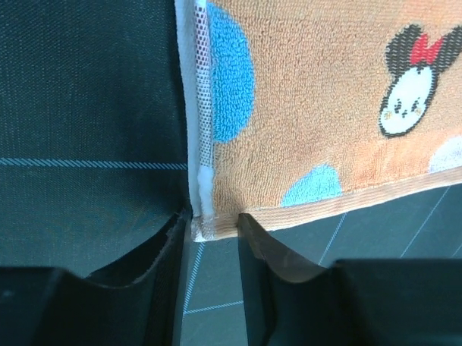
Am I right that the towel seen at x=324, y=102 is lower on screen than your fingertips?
no
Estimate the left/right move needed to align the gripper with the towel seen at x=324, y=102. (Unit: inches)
right 2.1 in
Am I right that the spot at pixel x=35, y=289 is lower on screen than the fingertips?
yes
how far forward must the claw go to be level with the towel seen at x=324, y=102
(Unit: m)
0.037 m
